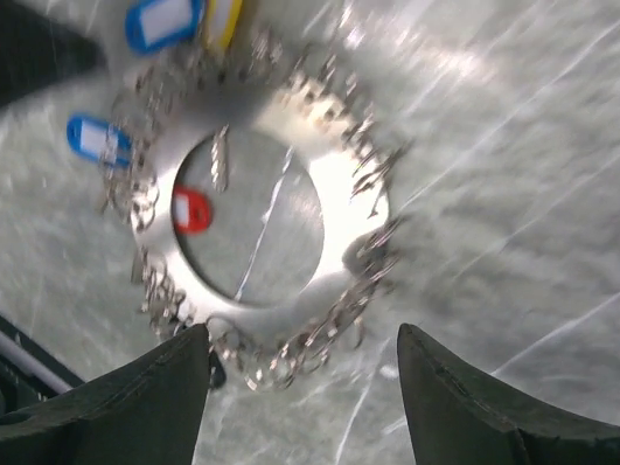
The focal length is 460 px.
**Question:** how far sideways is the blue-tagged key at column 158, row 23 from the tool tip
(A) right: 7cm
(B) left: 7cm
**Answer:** B

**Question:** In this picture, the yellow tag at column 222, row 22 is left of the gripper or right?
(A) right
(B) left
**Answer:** B

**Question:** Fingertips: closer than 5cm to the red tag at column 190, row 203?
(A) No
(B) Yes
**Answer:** A

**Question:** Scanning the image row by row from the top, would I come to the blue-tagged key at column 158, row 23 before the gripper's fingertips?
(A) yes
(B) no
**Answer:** A

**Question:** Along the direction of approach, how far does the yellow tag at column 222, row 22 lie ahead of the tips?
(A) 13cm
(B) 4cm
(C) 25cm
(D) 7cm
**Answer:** A

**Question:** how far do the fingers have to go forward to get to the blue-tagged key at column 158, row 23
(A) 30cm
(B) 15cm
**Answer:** B

